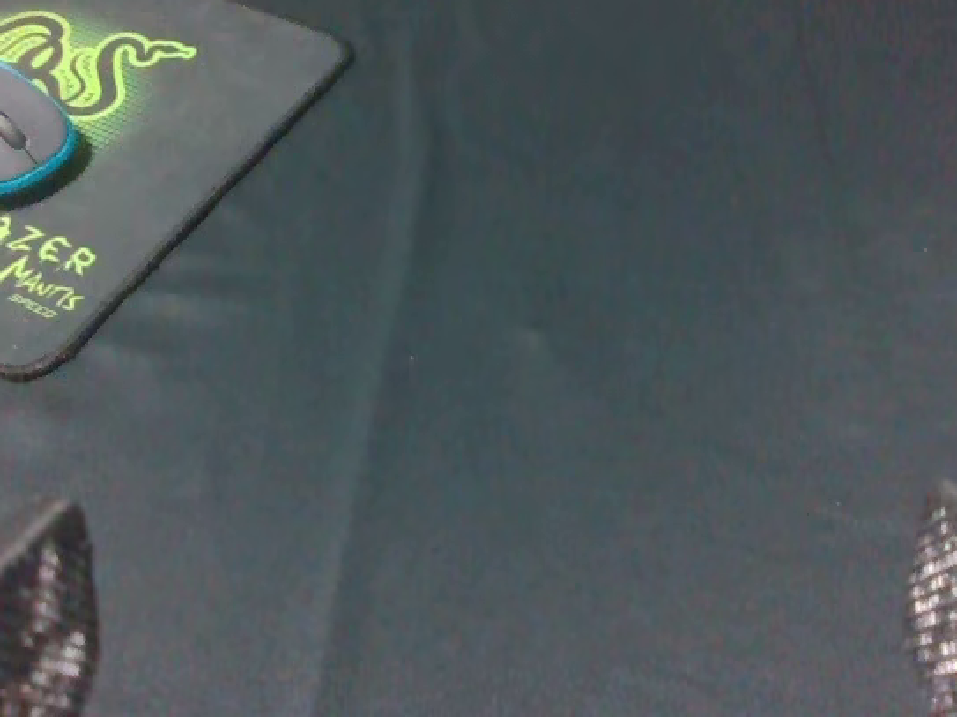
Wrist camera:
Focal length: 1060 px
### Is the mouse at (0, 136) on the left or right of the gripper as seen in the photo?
Left

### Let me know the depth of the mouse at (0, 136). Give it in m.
0.484 meters

